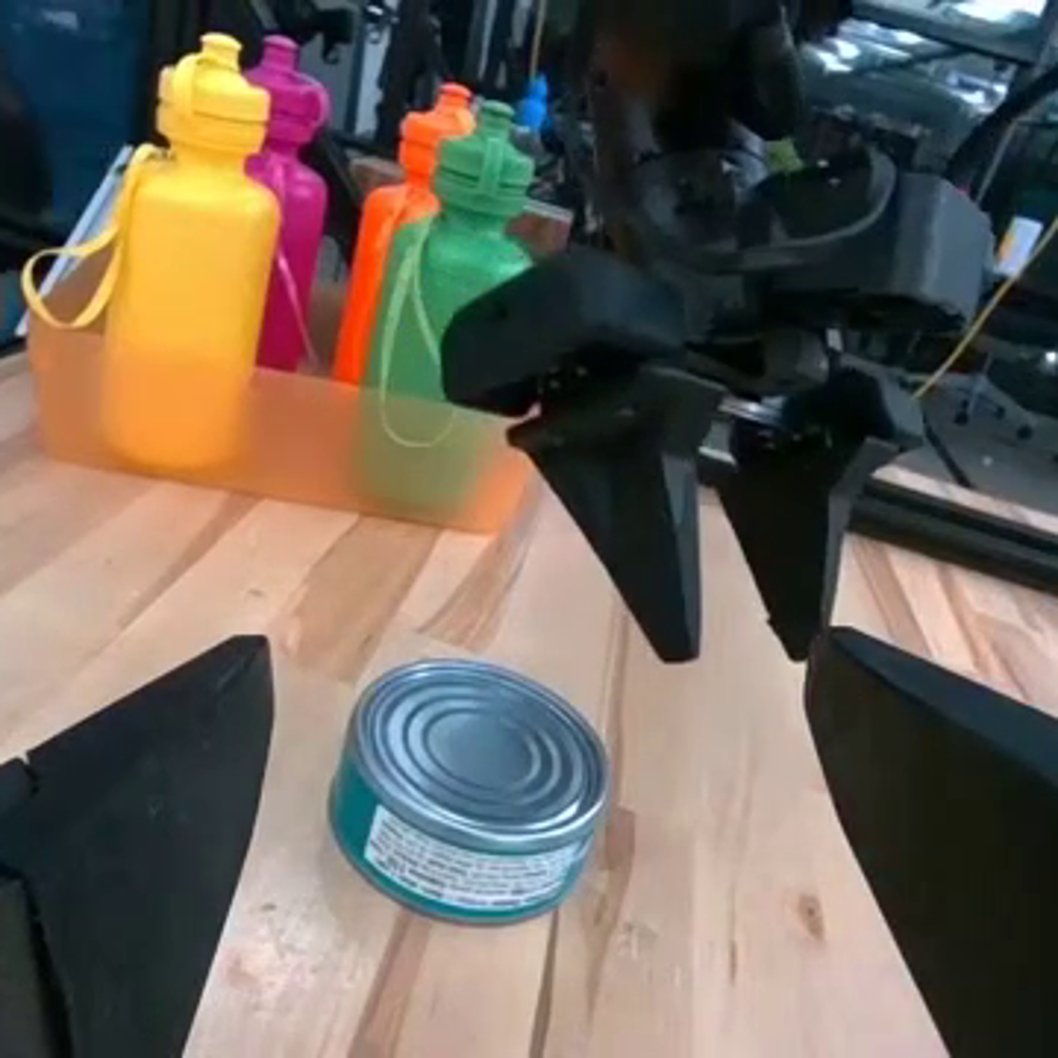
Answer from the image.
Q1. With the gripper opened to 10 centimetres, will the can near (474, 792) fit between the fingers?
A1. Yes.

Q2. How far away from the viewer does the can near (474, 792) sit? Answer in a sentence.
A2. I'd say 28.3 centimetres.

